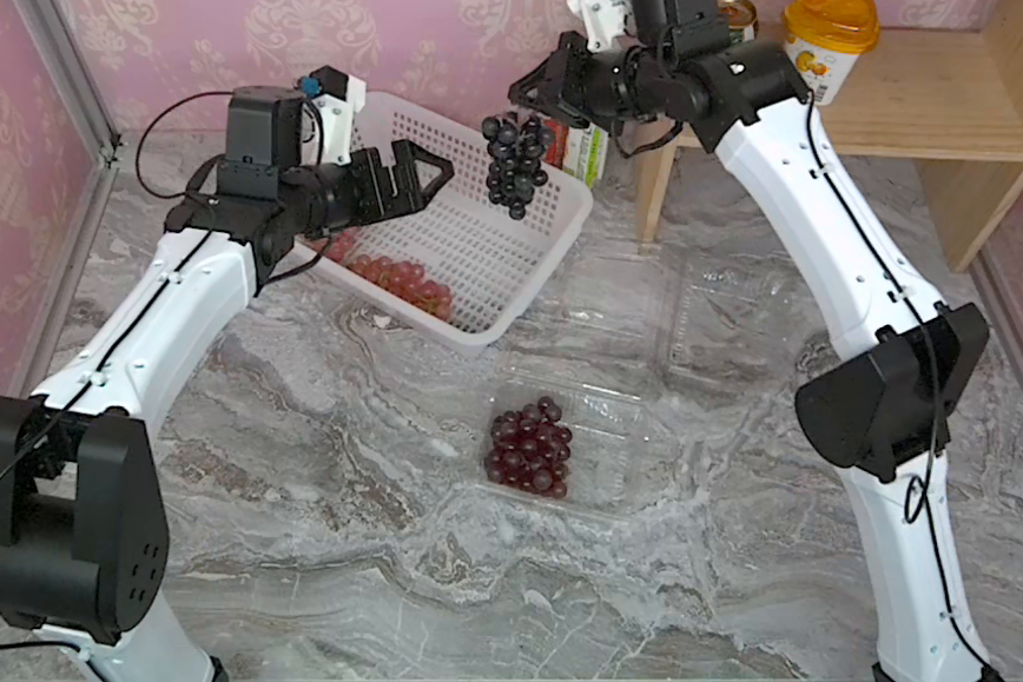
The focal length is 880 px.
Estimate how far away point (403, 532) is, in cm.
88.4
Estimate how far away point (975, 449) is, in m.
0.943
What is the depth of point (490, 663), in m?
0.807
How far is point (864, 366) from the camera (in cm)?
55.1
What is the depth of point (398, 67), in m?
1.186
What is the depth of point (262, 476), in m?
0.920
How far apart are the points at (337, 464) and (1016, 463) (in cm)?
72.1
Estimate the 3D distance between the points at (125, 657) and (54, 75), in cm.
82.3
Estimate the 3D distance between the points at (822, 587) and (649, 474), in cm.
19.1
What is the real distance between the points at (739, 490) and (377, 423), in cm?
38.9
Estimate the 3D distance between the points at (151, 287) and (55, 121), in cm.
69.5
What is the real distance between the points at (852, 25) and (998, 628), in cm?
59.9
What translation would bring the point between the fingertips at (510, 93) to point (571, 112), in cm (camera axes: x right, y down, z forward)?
4.9, 2.8, -8.3
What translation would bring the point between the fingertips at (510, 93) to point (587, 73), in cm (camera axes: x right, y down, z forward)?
6.2, -0.4, -9.1
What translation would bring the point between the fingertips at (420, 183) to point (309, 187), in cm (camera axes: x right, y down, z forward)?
-8.5, 0.9, -12.7
